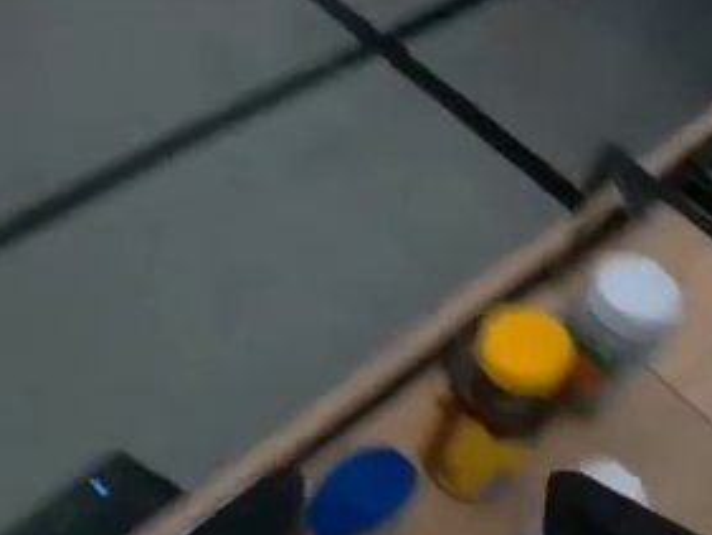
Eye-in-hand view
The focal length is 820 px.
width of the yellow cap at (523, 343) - 0.05 metres
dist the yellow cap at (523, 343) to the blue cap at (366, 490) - 0.11 metres
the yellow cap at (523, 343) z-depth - 0.43 metres
